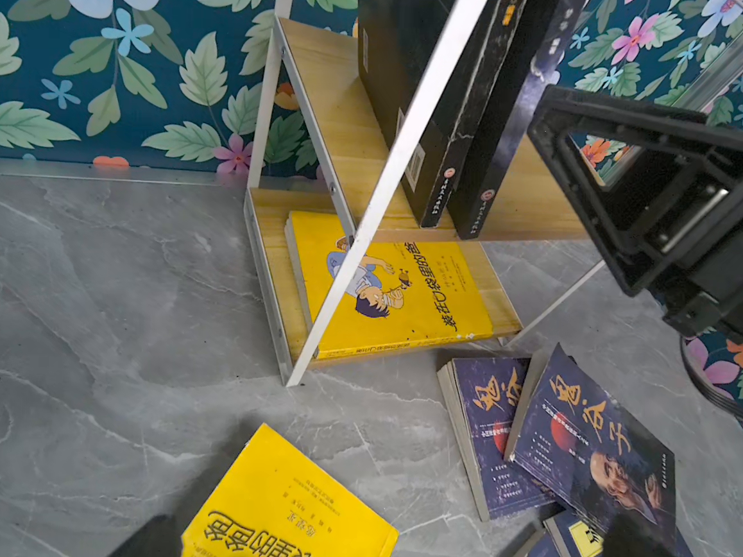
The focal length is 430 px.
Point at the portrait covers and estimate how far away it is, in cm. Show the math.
Position in the image: (589, 451)
Edges: (522, 392), (675, 537)
Apparent size = sqrt((675 - 522)**2 + (537 - 392)**2) = 211 px
True size ~ 22.0 cm
Distance = focal length * true size / apparent size = 430 * 22.0 / 211 = 44.8 cm
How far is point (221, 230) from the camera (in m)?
0.46
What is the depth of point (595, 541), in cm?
43.2
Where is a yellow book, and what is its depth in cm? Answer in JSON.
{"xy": [389, 292], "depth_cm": 44.2}
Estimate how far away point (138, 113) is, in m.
0.43
